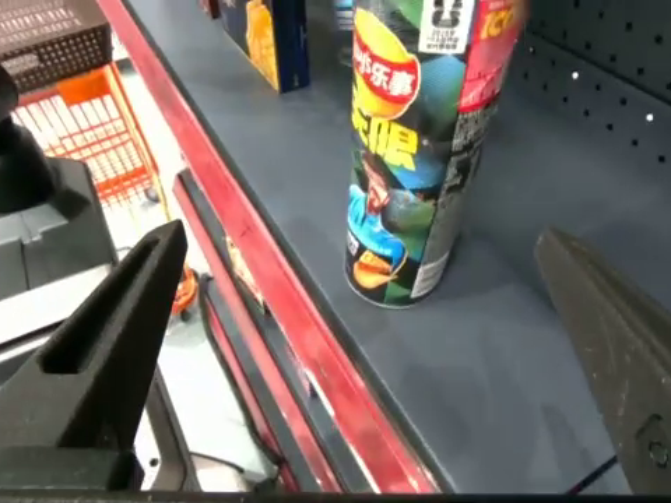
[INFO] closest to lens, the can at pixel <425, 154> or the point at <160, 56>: can at pixel <425, 154>
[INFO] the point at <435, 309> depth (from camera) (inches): 11.7
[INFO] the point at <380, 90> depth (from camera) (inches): 7.0
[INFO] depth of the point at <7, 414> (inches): 2.7
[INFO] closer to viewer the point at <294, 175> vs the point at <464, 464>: point at <464, 464>
